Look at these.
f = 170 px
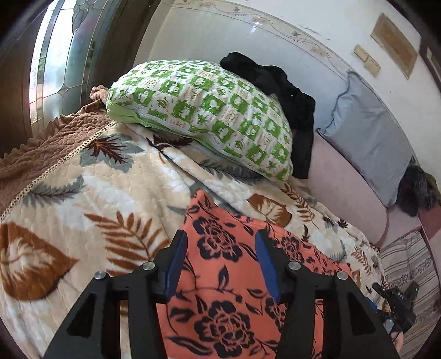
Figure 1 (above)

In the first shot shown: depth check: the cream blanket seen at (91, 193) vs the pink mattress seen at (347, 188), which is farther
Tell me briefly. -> The pink mattress, I'd say.
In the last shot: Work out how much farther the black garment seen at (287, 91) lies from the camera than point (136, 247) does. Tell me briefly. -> Approximately 23.9 cm.
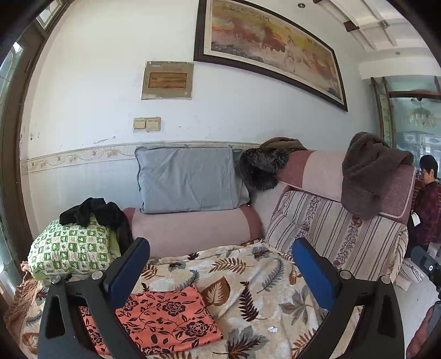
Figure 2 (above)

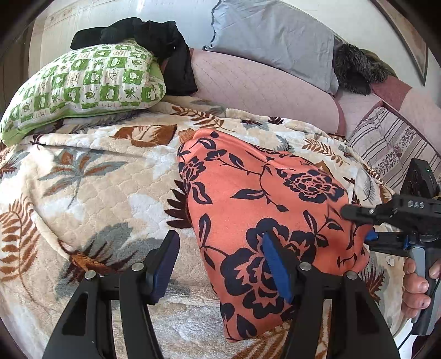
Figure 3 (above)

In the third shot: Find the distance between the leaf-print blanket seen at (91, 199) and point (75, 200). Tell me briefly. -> Around 2.5 cm, point to point.
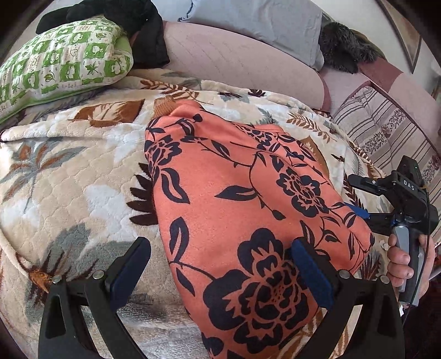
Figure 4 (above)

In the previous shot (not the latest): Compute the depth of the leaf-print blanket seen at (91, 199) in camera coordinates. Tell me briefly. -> About 17.9 cm.
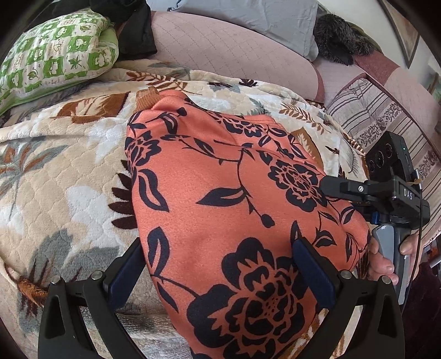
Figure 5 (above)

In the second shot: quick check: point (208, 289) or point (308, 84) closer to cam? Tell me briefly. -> Point (208, 289), I think.
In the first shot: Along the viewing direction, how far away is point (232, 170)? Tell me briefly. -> About 42.7 cm.
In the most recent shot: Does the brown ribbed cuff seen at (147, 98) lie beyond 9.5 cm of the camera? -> Yep.
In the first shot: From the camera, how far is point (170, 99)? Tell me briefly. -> Its depth is about 29.7 cm.
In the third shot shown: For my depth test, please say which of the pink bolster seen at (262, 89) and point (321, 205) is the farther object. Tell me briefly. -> The pink bolster seen at (262, 89) is the farther one.
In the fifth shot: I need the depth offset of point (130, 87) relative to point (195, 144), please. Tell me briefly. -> 11.9 cm more distance.
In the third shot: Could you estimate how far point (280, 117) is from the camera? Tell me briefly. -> It's roughly 51.1 cm from the lens.
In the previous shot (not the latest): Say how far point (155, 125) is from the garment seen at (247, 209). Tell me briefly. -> Looks like 14.0 cm.
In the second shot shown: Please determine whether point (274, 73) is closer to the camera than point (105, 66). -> Nope.
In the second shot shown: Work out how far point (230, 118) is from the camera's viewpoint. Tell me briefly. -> About 108.5 cm.
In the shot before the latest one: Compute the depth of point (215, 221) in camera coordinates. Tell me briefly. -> Around 10.3 cm.
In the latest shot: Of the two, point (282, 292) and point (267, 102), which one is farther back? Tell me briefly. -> Point (267, 102) is deeper.
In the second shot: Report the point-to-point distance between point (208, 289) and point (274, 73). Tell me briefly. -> 155.6 cm
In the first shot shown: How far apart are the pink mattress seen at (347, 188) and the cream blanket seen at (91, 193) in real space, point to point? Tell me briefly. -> About 75.5 cm apart.
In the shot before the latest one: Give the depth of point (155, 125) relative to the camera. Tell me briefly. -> I'd estimate 17.3 cm.
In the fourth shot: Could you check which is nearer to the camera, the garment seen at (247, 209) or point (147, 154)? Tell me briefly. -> The garment seen at (247, 209) is the nearer one.
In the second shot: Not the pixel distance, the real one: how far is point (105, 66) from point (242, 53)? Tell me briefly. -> Around 102.7 cm.
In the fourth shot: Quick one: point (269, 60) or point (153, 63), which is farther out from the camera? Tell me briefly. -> Point (269, 60) is more distant.
